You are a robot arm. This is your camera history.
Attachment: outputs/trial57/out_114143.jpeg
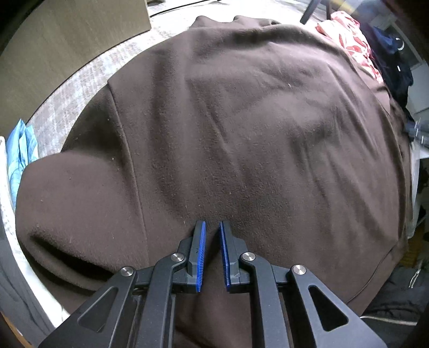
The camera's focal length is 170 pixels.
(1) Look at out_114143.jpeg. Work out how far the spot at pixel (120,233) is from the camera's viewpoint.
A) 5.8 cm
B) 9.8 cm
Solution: B
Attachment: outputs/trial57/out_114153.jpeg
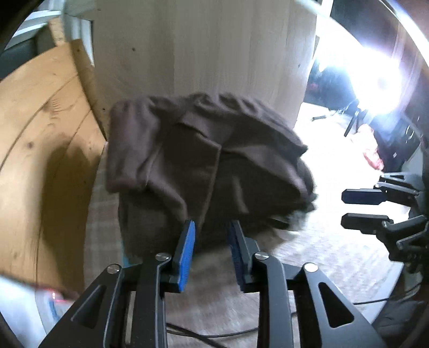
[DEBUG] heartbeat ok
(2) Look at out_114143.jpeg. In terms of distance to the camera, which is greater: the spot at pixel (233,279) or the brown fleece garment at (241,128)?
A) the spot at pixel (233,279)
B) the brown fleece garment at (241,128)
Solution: B
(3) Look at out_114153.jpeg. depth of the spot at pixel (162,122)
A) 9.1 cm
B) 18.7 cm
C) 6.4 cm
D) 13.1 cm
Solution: B
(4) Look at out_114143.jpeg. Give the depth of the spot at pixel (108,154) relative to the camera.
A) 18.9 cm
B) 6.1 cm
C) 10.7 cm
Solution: C
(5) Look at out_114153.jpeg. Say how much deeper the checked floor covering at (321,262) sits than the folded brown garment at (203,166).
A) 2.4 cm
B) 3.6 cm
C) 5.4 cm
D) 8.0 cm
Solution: C
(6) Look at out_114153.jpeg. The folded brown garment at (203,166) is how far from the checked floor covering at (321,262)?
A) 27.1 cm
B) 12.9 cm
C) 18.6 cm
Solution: A
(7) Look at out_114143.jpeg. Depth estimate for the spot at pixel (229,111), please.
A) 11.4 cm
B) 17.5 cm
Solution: A
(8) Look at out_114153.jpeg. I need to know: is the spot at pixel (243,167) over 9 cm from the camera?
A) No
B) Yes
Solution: B
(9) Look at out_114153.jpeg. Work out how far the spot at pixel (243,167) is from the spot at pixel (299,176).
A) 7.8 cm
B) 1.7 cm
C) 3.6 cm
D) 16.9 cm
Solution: A
